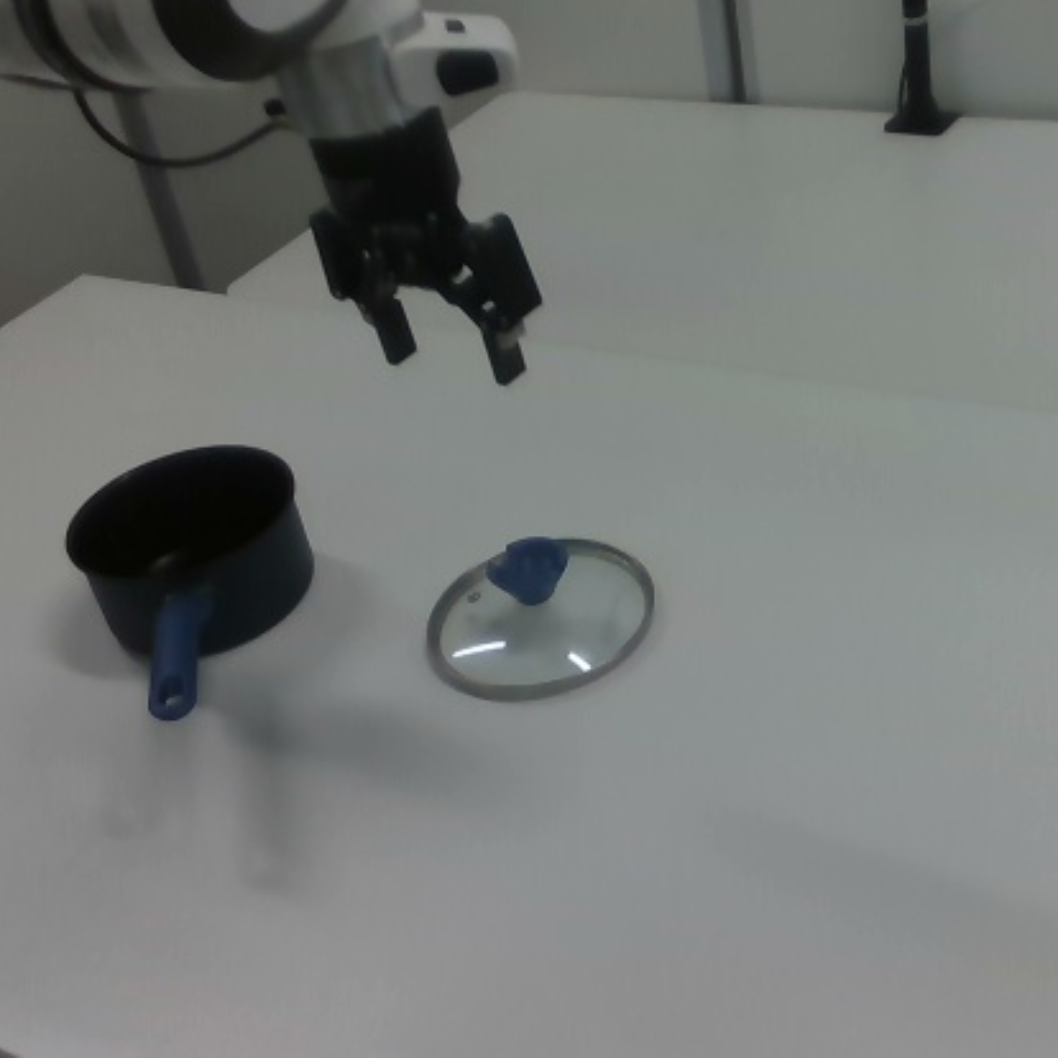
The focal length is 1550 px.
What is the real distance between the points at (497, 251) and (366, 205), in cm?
7.5
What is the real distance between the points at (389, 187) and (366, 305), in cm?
11.8
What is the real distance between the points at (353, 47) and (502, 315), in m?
0.167
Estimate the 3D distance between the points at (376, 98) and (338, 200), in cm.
7.2
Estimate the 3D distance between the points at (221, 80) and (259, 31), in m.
0.031
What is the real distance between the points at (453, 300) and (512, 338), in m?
0.042
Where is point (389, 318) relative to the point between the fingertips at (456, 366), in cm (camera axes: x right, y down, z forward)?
-4.2, -3.0, 0.8
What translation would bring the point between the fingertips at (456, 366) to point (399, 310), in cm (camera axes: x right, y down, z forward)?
-3.7, -3.6, 1.4
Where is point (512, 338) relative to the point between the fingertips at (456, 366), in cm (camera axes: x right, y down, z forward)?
4.0, -1.4, -4.4
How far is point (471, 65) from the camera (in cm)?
83.2
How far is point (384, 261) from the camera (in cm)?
90.7
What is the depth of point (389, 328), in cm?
96.3
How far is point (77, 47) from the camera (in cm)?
74.3
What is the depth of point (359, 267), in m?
0.965
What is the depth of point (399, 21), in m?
0.818
